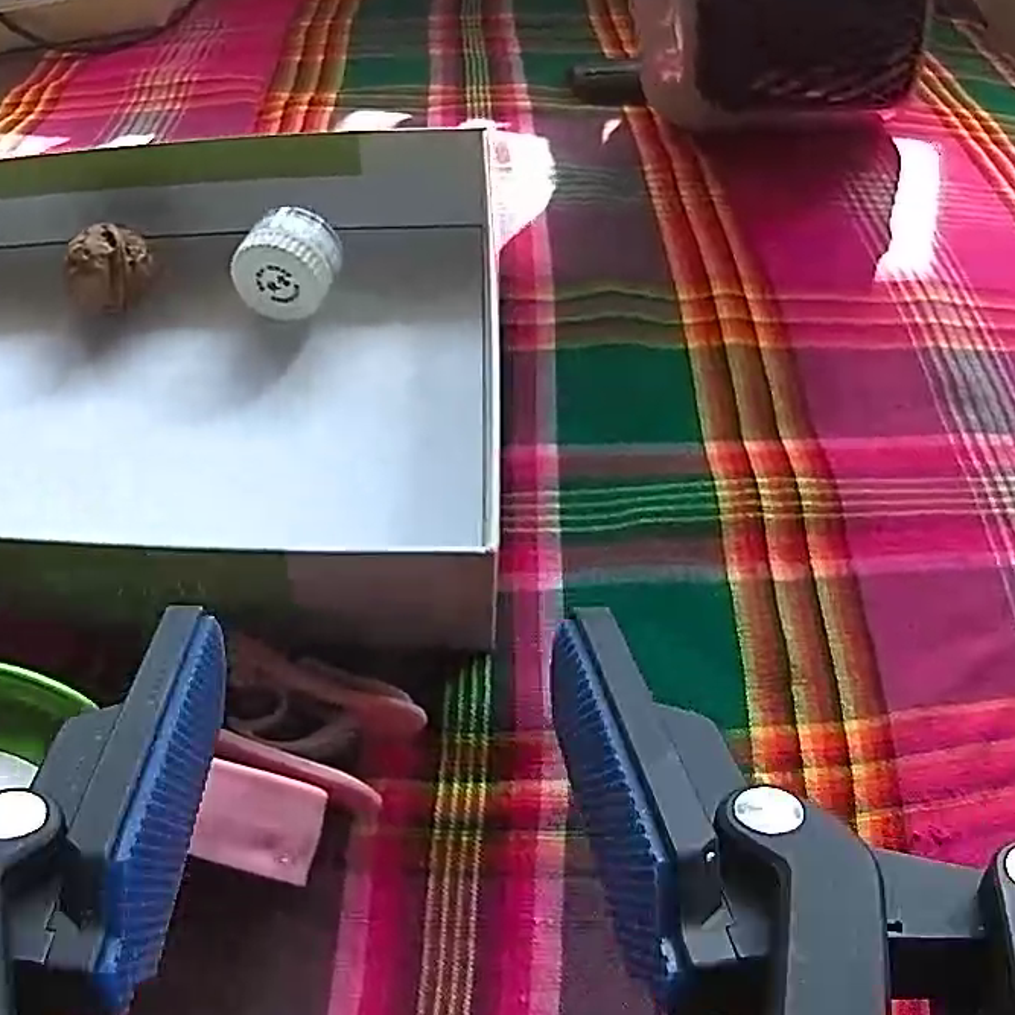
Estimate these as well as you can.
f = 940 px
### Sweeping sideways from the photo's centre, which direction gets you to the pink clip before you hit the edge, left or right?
left

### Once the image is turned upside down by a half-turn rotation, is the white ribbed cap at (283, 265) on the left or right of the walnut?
left

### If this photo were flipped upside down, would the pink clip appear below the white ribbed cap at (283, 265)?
no

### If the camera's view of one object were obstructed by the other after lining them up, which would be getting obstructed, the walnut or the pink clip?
the walnut

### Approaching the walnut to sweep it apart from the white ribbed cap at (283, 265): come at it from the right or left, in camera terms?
right

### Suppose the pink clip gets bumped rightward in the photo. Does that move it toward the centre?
yes

